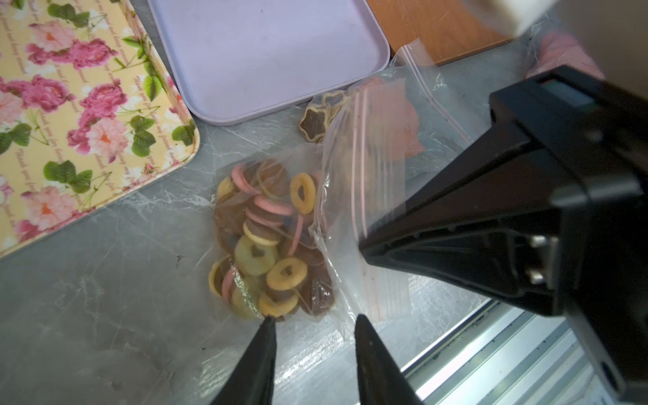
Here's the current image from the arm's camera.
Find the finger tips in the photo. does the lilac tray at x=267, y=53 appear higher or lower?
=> higher
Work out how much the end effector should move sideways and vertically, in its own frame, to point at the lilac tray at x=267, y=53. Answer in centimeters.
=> 5.2 cm to the left and 10.9 cm up
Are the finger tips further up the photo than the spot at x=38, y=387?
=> yes
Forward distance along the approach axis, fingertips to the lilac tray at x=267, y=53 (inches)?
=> 8.4 in
